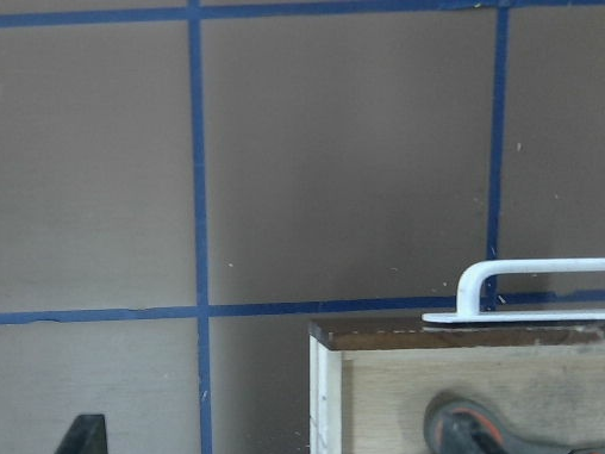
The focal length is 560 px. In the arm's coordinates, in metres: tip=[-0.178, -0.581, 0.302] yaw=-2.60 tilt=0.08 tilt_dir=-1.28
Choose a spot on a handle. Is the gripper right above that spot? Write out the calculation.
Handle: pixel (471, 280)
Going straight down, the gripper lands at: (248, 285)
Gap right in the image ≈ 0.123 m
Gap up in the image ≈ 0.020 m
Image right, in the arm's axes = (cos(yaw), sin(yaw)) = (cos(-2.60), sin(-2.60)) = (-0.857, -0.516)
Image up, in the arm's axes = (-sin(yaw), cos(yaw)) = (0.516, -0.857)
Move = gap right × image right + gap up × image up = 0.123 × (-0.857, -0.516) + 0.020 × (0.516, -0.857) = (-0.095, -0.081) m
Goal = tip + move = (-0.178, -0.581) + (-0.095, -0.081) = (-0.273, -0.662) m
Distance to move = √((-0.095)² + (-0.081)²) = 0.125 m
Lined up (within 0.02 m)? 0.125 ≥ 0.02, so no
